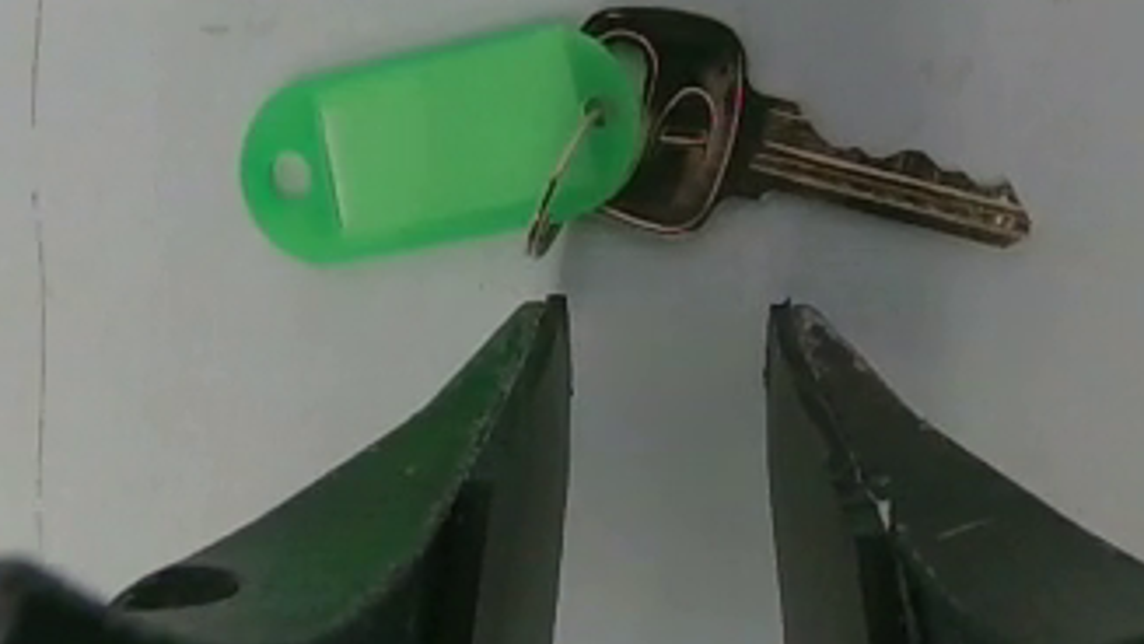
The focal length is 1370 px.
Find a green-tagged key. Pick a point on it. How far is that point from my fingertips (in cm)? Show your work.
Where the fingertips would meet: at (665, 335), depth ~ 14.9 cm
Green-tagged key: at (495, 134), depth ~ 15.6 cm
Forward = object depth - fingertip depth = 15.6 - 14.9 = 0.7 cm
Right of the fingertips ~ -1.9 cm
Down from the fingertips ~ -2.2 cm
Distance = sqrt(forward**2 + right**2 + down**2) = sqrt(0.7**2 + (-1.9)**2 + (-2.2)**2) = 3.0 cm
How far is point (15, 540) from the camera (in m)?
0.174
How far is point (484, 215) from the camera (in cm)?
15.7
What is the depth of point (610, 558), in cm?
16.1
